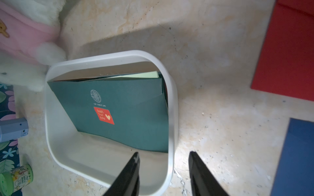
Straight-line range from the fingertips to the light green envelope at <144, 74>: 7.9 cm.
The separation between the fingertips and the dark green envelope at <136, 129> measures 7.4 cm.
